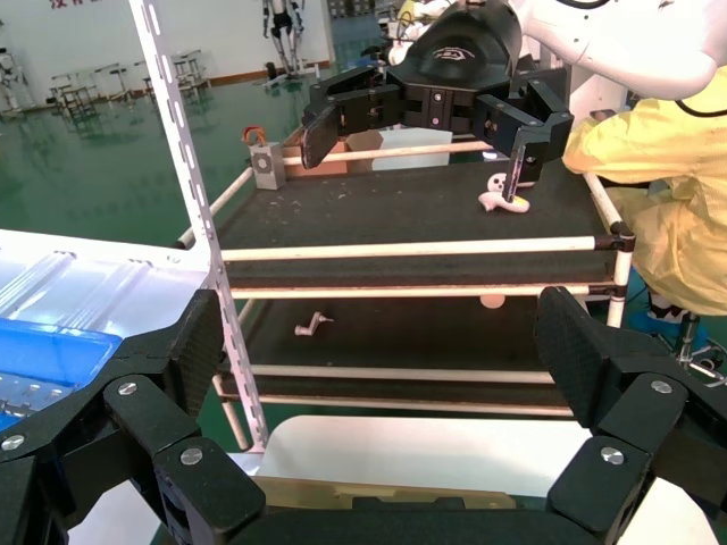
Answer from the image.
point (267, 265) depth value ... 125 cm.
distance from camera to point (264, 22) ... 615 cm.
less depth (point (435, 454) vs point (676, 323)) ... Point (435, 454).
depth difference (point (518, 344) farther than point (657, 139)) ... 25 cm.
